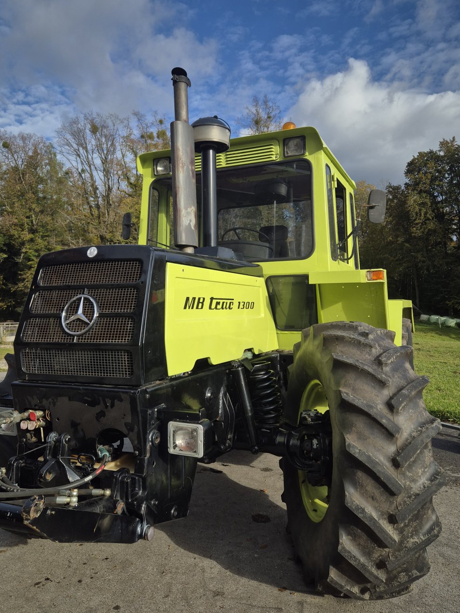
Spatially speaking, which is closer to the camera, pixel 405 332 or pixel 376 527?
pixel 376 527

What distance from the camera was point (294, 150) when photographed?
12.6 feet

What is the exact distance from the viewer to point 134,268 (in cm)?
248

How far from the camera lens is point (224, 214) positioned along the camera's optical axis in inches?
169

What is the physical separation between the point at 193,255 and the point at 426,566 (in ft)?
6.31

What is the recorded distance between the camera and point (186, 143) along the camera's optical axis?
2.94 m

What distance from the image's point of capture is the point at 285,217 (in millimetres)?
4040

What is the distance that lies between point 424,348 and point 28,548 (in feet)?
46.3

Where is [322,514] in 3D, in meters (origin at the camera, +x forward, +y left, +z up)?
(2.94, -0.56, -1.25)

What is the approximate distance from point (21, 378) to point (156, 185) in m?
2.26

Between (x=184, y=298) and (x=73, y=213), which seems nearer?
(x=184, y=298)

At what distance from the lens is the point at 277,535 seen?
329 cm

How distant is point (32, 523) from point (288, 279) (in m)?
2.48

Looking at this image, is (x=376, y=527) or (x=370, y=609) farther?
(x=370, y=609)

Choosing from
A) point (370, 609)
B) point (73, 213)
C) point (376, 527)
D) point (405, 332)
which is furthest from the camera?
point (73, 213)

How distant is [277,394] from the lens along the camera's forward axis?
3.47m

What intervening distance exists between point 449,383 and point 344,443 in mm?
7540

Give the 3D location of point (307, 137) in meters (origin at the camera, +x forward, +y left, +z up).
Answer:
(3.82, -0.61, 1.33)

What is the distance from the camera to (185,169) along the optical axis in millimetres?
2916

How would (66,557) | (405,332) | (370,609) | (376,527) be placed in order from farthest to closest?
(405,332) → (66,557) → (370,609) → (376,527)

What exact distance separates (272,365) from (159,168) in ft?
6.60

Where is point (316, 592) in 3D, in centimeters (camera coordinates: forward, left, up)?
(260, -46, -152)

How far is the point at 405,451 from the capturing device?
2143 millimetres
